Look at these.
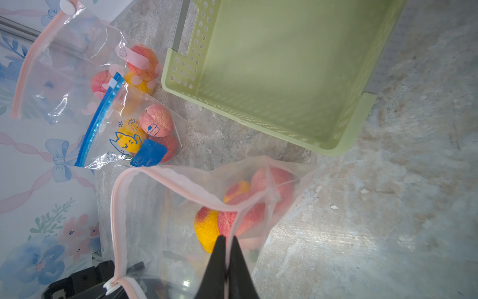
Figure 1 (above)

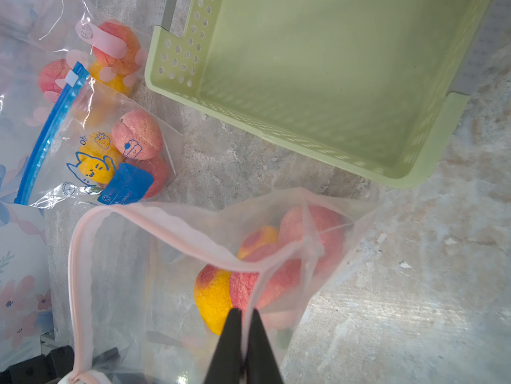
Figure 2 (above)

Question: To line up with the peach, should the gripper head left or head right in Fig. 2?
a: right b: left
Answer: b

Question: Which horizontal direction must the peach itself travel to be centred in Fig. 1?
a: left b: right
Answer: b

